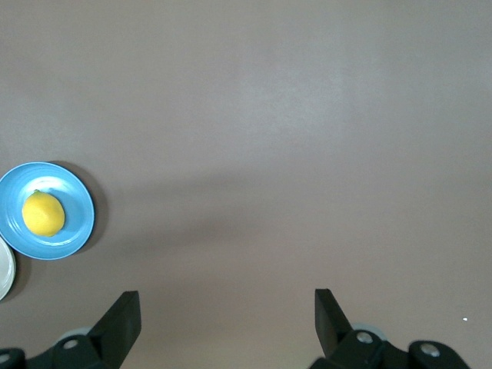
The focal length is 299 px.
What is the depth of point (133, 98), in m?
0.569
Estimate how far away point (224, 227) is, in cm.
61.0
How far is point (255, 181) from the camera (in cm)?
59.5
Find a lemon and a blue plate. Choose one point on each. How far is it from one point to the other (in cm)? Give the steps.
Lemon: at (43, 215), depth: about 54.1 cm
Blue plate: at (73, 223), depth: about 59.3 cm
Offset in the image plane: about 3.3 cm
Depth offset = 59.3 - 54.1 = 5.2 cm
Straight-line distance = sqrt(offset in the image plane^2 + depth offset^2) = sqrt(3.3^2 + 5.2^2) = 6.2 cm
